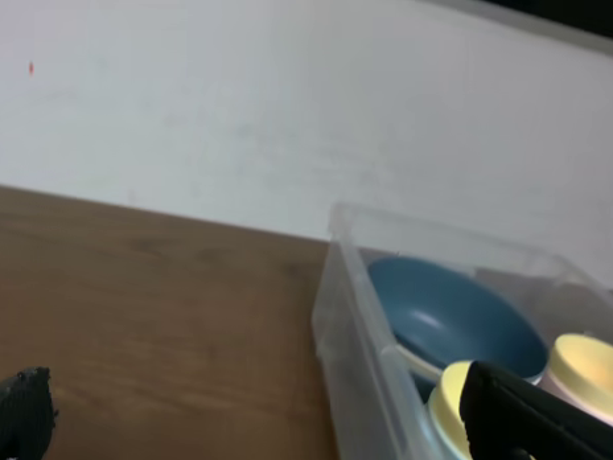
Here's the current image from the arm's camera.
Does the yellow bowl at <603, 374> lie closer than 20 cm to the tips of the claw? no
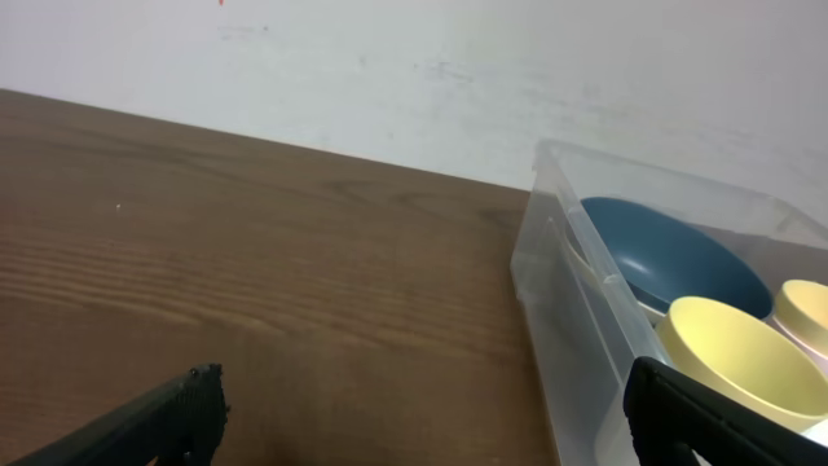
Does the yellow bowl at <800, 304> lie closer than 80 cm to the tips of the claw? yes
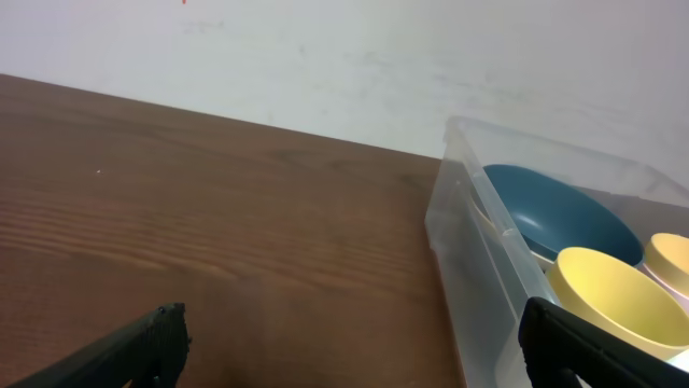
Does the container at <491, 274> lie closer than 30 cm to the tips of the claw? yes
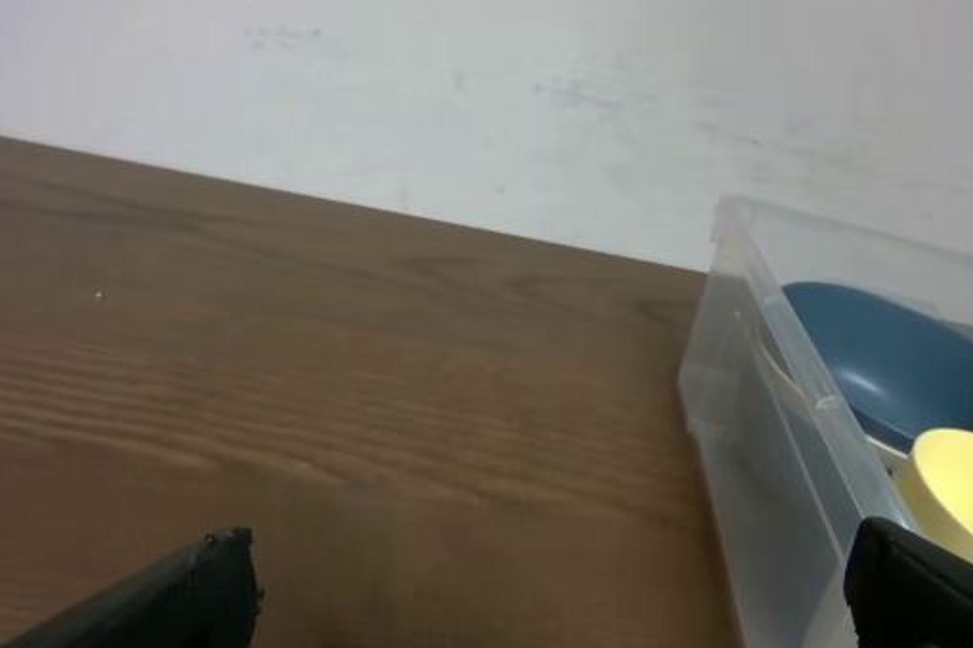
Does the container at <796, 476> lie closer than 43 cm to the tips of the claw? yes
